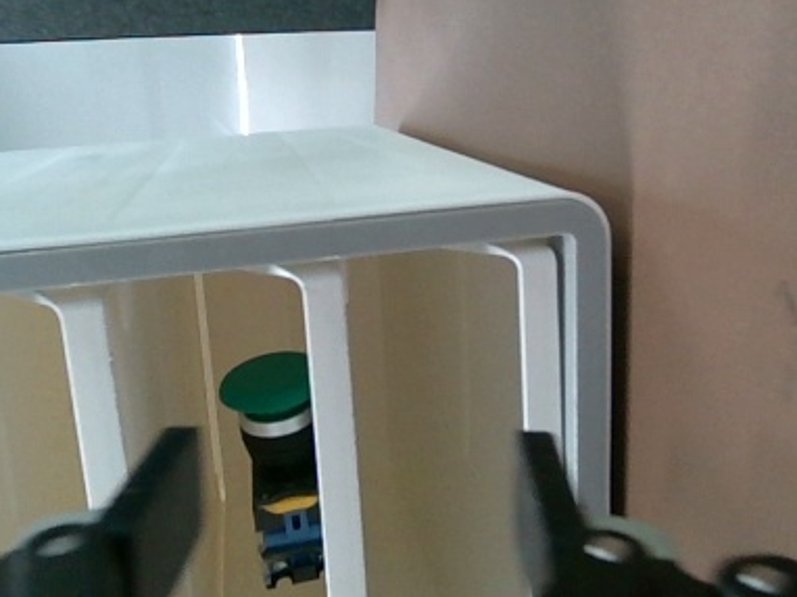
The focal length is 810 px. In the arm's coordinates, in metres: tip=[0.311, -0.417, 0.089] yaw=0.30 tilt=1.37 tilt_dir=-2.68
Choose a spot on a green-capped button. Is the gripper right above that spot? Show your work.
Green-capped button: at (268, 401)
Going straight down, the gripper lands at: (767, 434)
Gap right in the image ≈ -0.114 m
Gap up in the image ≈ -0.038 m (measured parallel to the ground, though from here the point appears above the landing spot)
Image right, in the arm's axes = (cos(yaw), sin(yaw)) = (cos(0.30), sin(0.30)) = (0.955, 0.296)
Image up, in the arm's axes = (-sin(yaw), cos(yaw)) = (-0.296, 0.955)
Move = gap right × image right + gap up × image up = -0.114 × (0.955, 0.296) + (-0.038) × (-0.296, 0.955) = (-0.098, -0.070) m
New position = tip + move = (0.311, -0.417) + (-0.098, -0.070) = (0.213, -0.487) m
Distance to move = √((-0.098)² + (-0.070)²) = 0.120 m
Lined up (within 0.02 m)? 0.120 ≥ 0.02, so no
